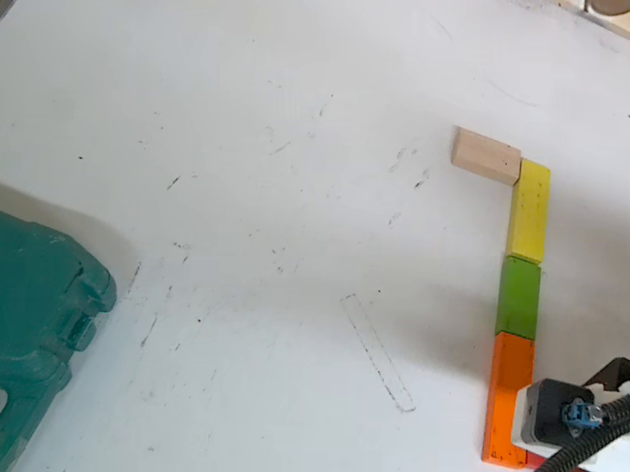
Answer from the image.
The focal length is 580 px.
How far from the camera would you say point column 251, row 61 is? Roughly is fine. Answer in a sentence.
Point column 251, row 61 sits 0.50 metres from the camera.
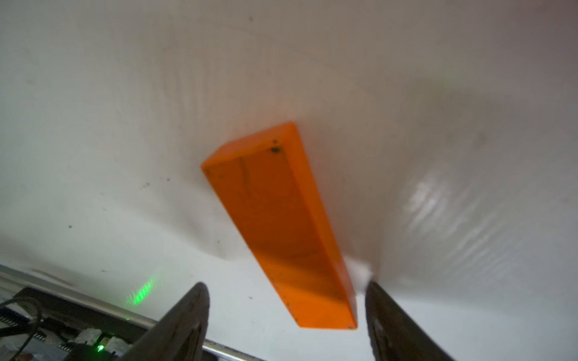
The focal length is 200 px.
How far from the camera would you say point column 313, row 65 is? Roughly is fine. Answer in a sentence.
Point column 313, row 65 sits 0.05 metres from the camera.
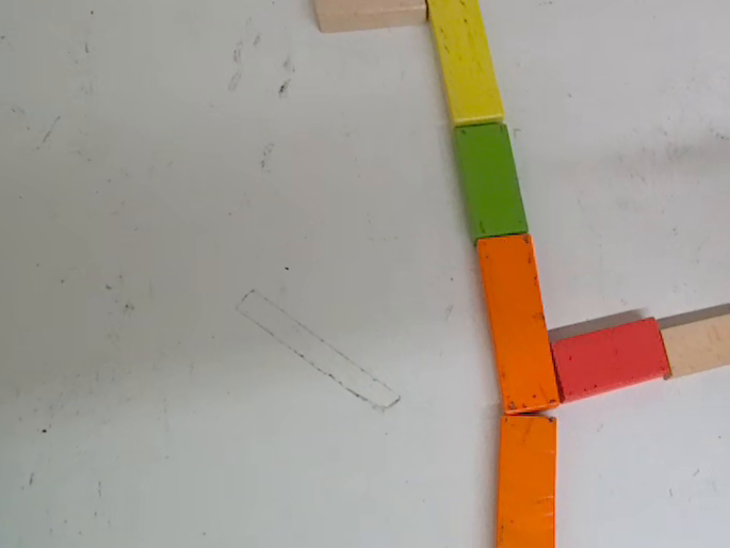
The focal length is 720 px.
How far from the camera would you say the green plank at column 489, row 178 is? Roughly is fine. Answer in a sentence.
The green plank at column 489, row 178 sits 0.39 metres from the camera.
